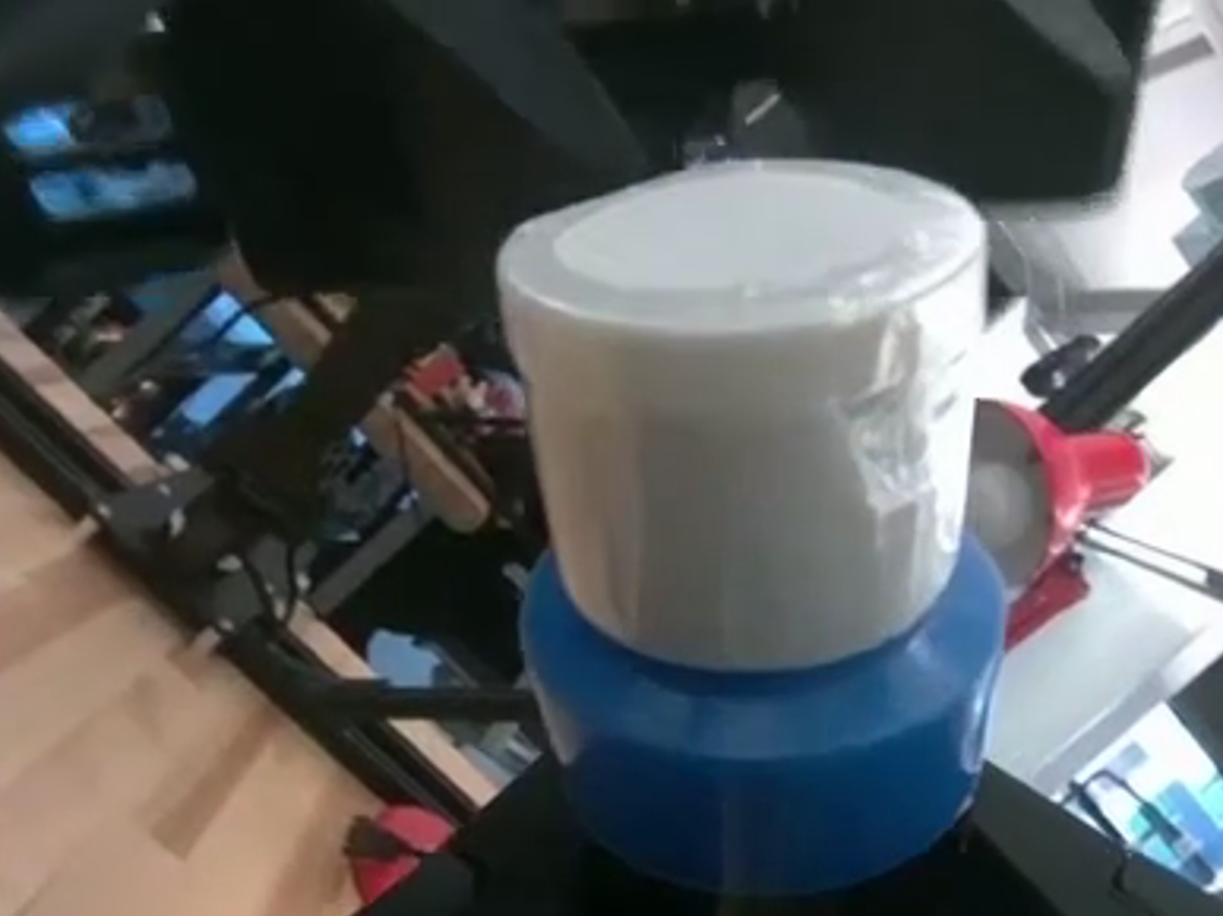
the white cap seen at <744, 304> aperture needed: 2.6cm
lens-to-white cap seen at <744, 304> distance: 5.3cm
